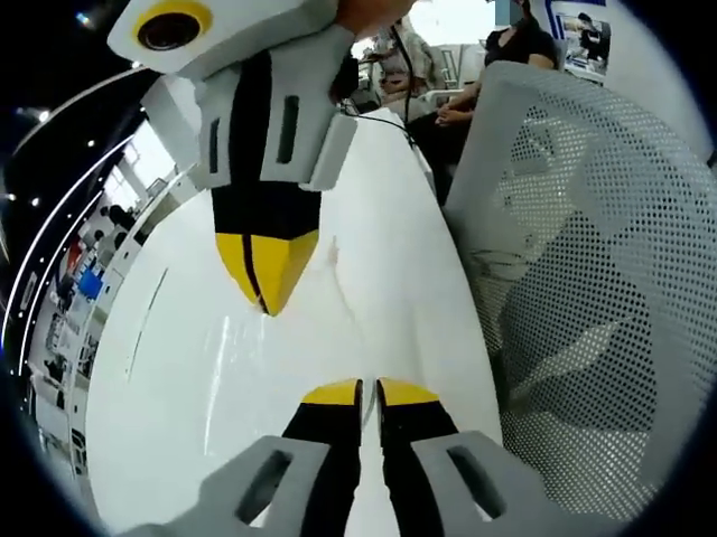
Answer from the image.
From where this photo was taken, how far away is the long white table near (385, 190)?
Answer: 30.1 cm
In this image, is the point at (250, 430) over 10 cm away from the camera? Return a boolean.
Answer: True
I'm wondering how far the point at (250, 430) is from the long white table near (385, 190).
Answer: 31.4 cm
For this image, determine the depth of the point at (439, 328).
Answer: 17.1 cm
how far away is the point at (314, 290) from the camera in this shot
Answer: 23.3 cm
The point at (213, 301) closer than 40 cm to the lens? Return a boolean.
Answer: True
